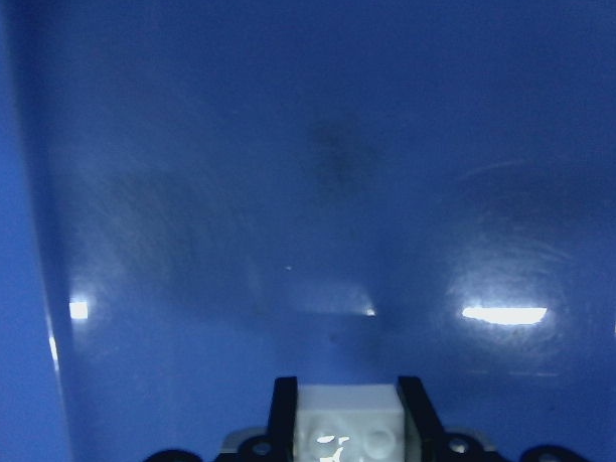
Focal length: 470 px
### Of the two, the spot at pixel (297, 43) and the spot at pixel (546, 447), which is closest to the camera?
spot at pixel (546, 447)

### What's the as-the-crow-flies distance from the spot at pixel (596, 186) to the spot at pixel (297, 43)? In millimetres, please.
114

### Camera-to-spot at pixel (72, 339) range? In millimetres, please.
185

